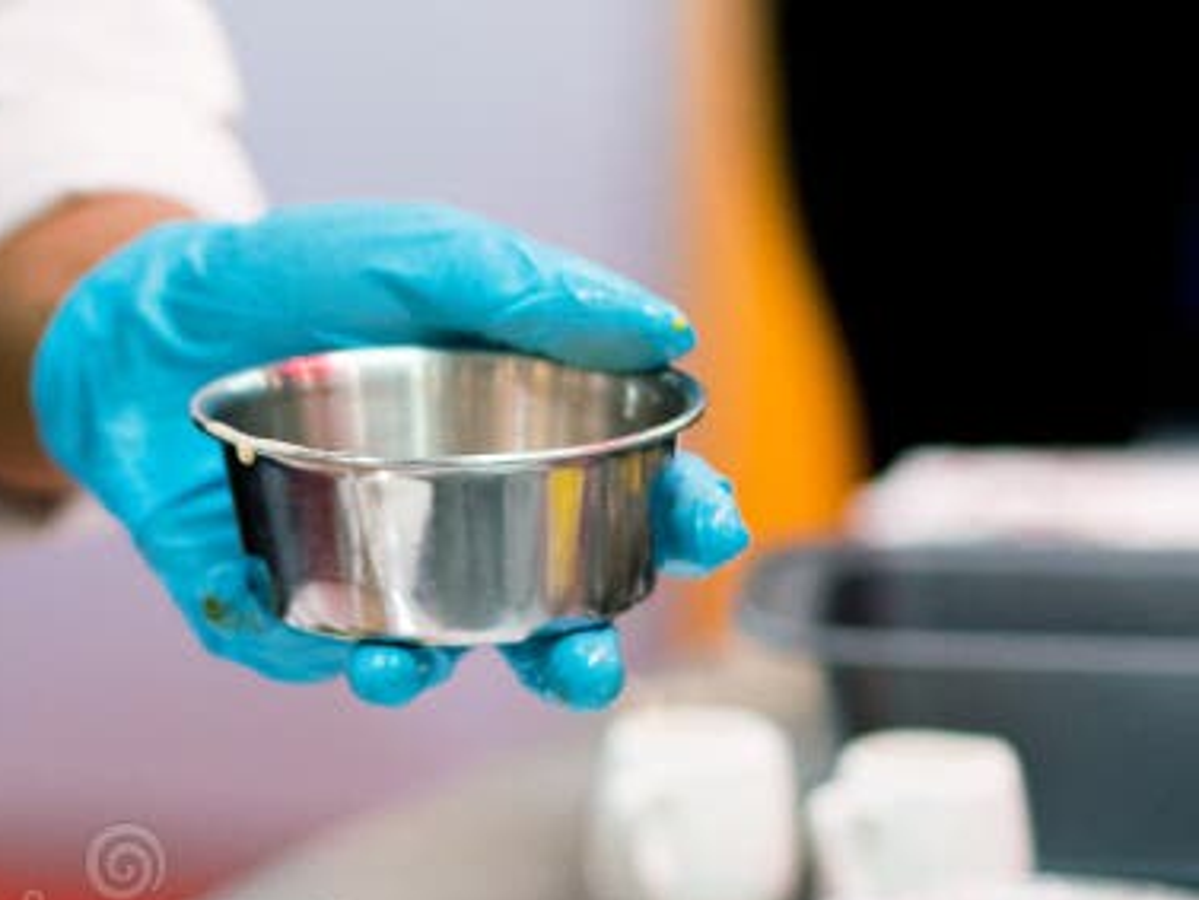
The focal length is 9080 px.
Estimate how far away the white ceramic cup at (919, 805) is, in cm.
210.8
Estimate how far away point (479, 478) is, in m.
1.831
